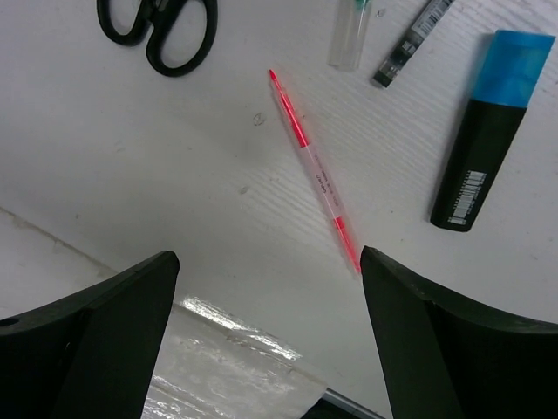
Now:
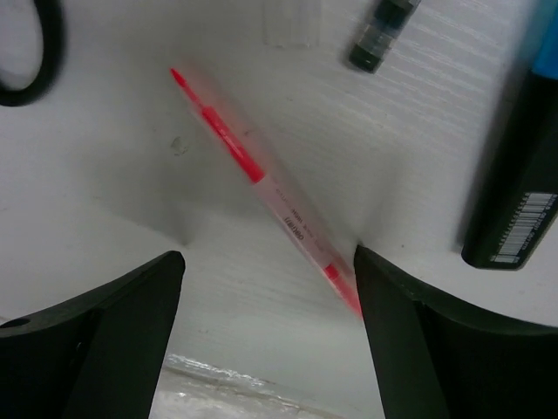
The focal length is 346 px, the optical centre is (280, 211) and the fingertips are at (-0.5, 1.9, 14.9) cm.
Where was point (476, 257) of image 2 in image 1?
[439, 219]
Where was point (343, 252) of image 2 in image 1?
[351, 211]
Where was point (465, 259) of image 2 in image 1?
[432, 222]
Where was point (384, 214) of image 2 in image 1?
[382, 185]
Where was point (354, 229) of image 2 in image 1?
[360, 195]
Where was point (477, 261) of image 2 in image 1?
[440, 222]
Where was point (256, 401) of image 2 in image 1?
[257, 356]
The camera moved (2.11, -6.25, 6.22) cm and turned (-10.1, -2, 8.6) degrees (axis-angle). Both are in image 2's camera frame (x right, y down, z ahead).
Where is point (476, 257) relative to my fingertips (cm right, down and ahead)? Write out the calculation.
In image 1: (439, 219)
Lens distortion: small
With the camera's turn undone = (439, 219) rotated by (10.1, 2, -8.6) degrees = (452, 132)
Shift in y = 132 - 257 = -125 px
Pixels from centre = 132 - 211 = -79 px
Depth = (focal length * move down - pixels from centre * move ahead) / shift = (346 * (-6.25) - (-79) * 6.22) / (-125) = (-2162.5 - (-491.38)) / (-125) = -1671.12 / (-125) = 13.4 cm
Right of the camera = (x - centre x) * depth / focal length = (476 - 280) * 13.4 / 346 = 7.6 cm
Down from the camera = (y - centre y) * depth / focal length = (257 - 211) * 13.4 / 346 = 1.8 cm
Offset = (right, down, depth) - fingertips = (7.6, 1.8, 13.4) - (-0.5, 1.9, 14.9) = (8.1, -0.1, -1.5) cm
If I closed now, would that point be between the fingertips? no
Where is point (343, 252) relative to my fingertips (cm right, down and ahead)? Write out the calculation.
In image 1: (351, 211)
Lens distortion: small
With the camera's turn undone = (351, 211) rotated by (10.1, 2, -8.6) degrees = (360, 137)
Shift in y = 137 - 252 = -115 px
Pixels from centre = 137 - 211 = -74 px
Depth = (focal length * move down - pixels from centre * move ahead) / shift = (346 * (-6.25) - (-74) * 6.22) / (-115) = (-2162.5 - (-460.28)) / (-115) = -1702.22 / (-115) = 14.8 cm
Right of the camera = (x - centre x) * depth / focal length = (343 - 280) * 14.8 / 346 = 2.7 cm
Down from the camera = (y - centre y) * depth / focal length = (252 - 211) * 14.8 / 346 = 1.8 cm
Offset = (right, down, depth) - fingertips = (2.7, 1.8, 14.8) - (-0.5, 1.9, 14.9) = (3.2, -0.1, -0.1) cm
If I closed now, would that point be between the fingertips? maybe
